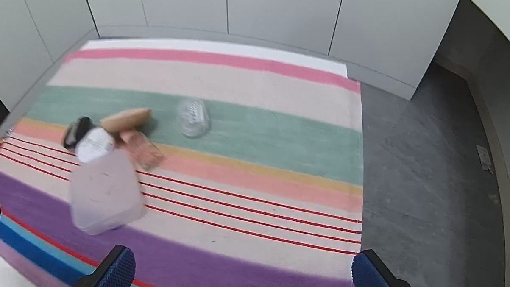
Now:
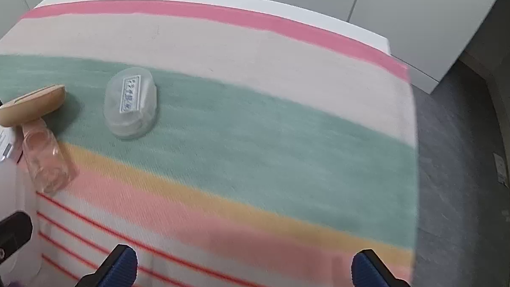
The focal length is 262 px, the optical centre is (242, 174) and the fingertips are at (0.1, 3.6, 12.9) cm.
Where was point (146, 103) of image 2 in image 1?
[204, 118]
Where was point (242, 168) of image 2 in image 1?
[260, 148]
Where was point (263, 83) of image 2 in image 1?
[268, 104]
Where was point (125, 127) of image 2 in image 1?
[193, 131]
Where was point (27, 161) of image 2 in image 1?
[130, 151]
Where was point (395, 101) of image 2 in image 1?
[348, 107]
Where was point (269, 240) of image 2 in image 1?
[278, 181]
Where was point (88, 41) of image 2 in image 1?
[147, 80]
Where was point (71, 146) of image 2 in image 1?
[157, 144]
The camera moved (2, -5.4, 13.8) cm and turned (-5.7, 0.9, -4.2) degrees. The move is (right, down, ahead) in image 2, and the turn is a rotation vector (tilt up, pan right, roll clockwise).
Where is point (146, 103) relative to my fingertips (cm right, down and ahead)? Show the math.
Match in image 1: (204, 118)
Lens distortion: too large to triangulate
Estimated depth ≈ 16.2 cm
Right of the camera ≈ -6.4 cm
Down from the camera ≈ -4.7 cm
Offset = (right, down, depth) − fingertips = (-6.4, -4.7, 16.2) − (0.1, 3.6, 12.9) = (-6.5, -8.3, 3.3) cm
Between the fingers? no
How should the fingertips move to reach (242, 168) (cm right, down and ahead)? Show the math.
Match in image 1: (260, 148)
Lens distortion: small
With the camera's turn undone = (260, 148) rotated by (5.7, -0.9, 4.2) degrees = (259, 123)
Disparity in y = 123 − 168 = -45 px
Pixels from centre = 123 − 174 = -51 px
Depth = (focal length × move down − pixels from centre × move ahead) ÷ disparity = (262 × (-5.4) − (-51) × 13.8) ÷ (-45) = (-1414.8 − (-703.8)) ÷ (-45) = -711 ÷ (-45) = 15.8 cm
Right of the camera = (x − centre x) × depth ÷ focal length = (242 − 242) × 15.8 ÷ 262 = 0.0 cm
Down from the camera = (y − centre y) × depth ÷ focal length = (168 − 174) × 15.8 ÷ 262 = -0.4 cm
Offset = (right, down, depth) − fingertips = (0.0, -0.4, 15.8) − (0.1, 3.6, 12.9) = (-0.1, -4.0, 2.9) cm
Between the fingers? no
